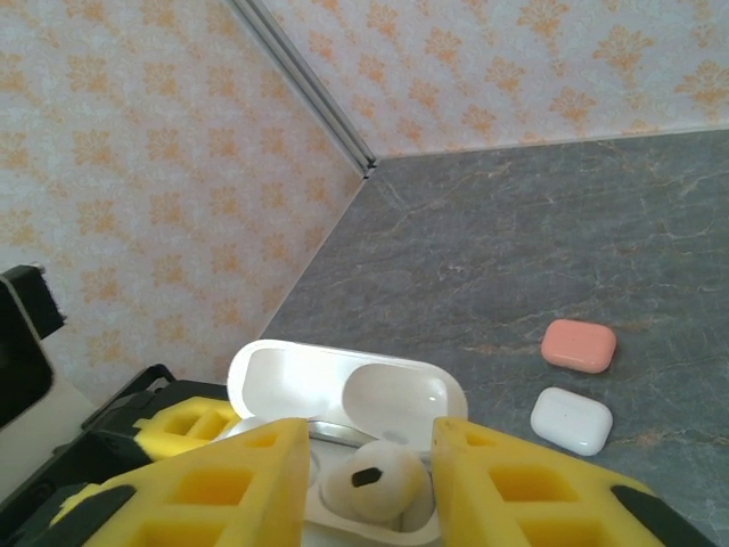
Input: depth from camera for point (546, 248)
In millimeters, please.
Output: 500
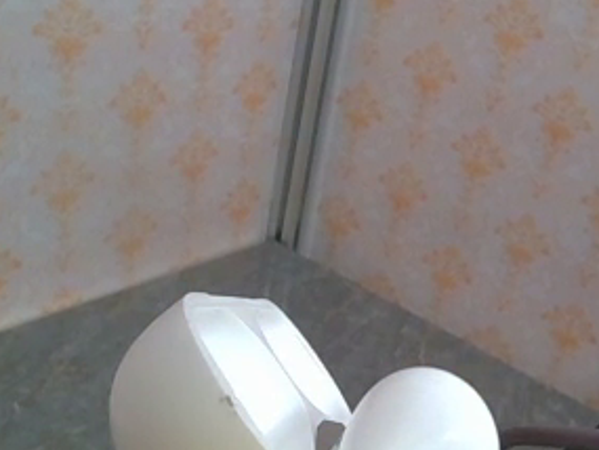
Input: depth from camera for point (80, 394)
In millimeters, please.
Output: 622
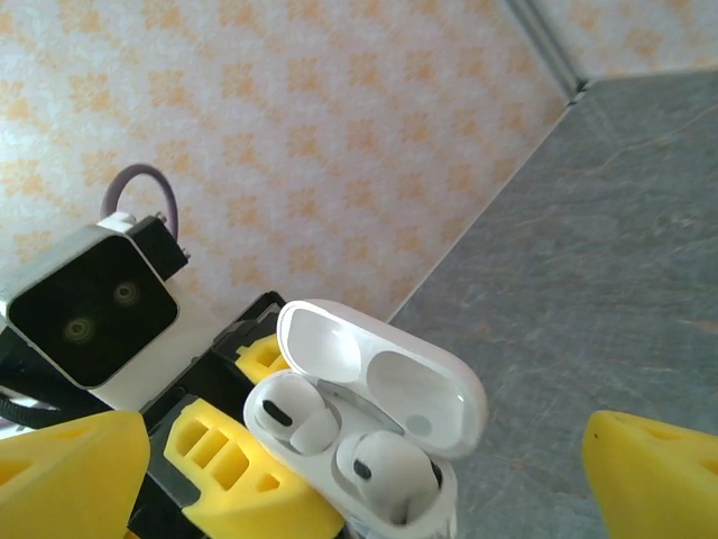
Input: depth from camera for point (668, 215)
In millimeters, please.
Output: 468
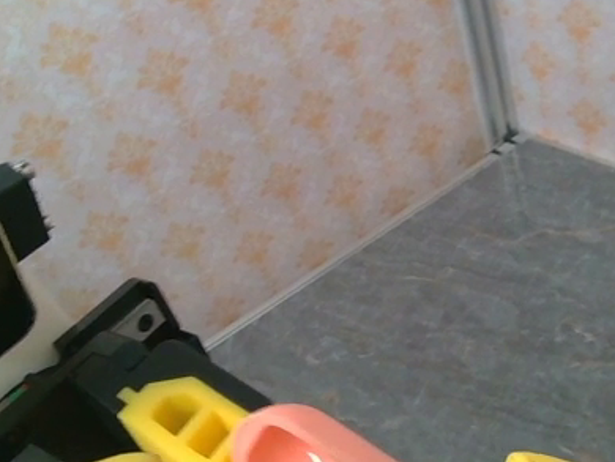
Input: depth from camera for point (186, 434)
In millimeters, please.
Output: 150
